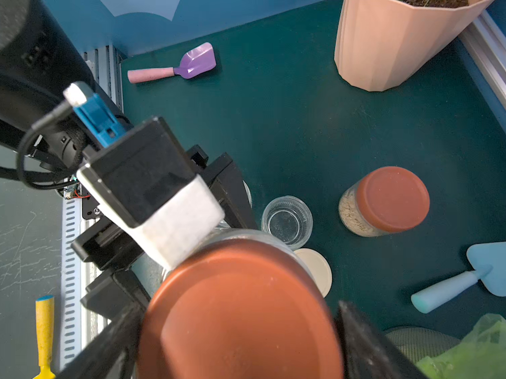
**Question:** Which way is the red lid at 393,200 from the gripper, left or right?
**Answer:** right

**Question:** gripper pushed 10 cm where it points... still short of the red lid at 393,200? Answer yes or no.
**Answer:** yes

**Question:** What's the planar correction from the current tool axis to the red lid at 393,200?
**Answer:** right: 21.1 cm, down: 5.9 cm

